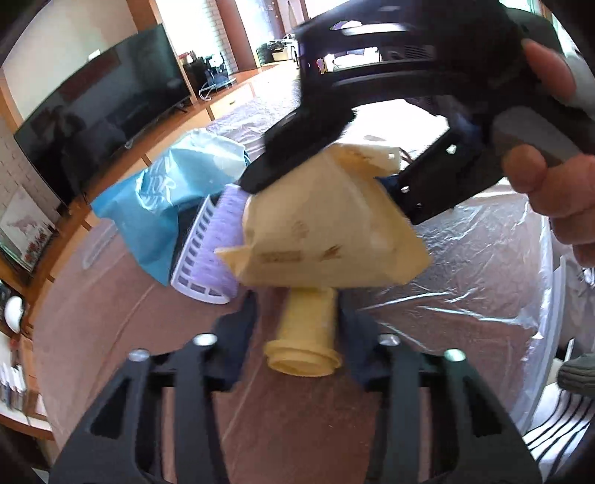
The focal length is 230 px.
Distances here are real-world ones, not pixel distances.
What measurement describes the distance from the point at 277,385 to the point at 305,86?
0.460ft

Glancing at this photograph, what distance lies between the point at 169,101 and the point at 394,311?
1871mm

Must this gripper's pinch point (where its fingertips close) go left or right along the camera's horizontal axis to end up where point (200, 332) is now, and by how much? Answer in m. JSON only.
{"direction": "left", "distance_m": 0.061}

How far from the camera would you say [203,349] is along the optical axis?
0.07m

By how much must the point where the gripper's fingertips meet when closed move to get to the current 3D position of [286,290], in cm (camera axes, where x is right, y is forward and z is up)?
(-0.5, 0.9, 0.6)

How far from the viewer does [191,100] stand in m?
1.38

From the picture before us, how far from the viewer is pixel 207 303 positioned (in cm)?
14.3

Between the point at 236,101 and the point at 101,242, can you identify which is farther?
the point at 236,101

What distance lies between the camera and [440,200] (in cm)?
10.4

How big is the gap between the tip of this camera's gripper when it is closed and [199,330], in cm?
6.6

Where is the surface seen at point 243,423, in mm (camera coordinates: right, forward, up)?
(-29, 95, -100)

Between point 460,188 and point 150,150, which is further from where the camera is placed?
point 150,150

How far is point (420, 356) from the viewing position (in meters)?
0.07

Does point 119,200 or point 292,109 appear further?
point 292,109

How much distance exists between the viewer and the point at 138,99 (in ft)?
3.50

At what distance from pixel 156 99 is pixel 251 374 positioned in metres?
1.82

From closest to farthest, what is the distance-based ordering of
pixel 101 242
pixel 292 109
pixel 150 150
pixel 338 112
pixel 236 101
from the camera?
pixel 338 112 < pixel 101 242 < pixel 292 109 < pixel 150 150 < pixel 236 101

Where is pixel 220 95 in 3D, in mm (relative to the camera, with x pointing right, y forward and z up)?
(-565, 1395, 1122)

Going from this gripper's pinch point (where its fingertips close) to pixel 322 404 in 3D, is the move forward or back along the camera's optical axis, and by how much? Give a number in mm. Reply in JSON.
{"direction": "back", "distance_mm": 34}

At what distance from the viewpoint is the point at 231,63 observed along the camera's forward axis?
1.77 m

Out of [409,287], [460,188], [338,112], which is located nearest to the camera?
[338,112]

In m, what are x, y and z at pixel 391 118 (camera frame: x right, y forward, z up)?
(0.120, 0.236, 0.156)

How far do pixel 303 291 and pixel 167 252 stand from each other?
4.35 inches

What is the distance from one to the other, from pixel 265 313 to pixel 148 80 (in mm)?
1799

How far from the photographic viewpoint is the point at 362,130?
0.740 ft

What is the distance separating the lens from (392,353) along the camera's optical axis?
0.07 meters

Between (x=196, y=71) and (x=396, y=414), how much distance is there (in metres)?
2.04
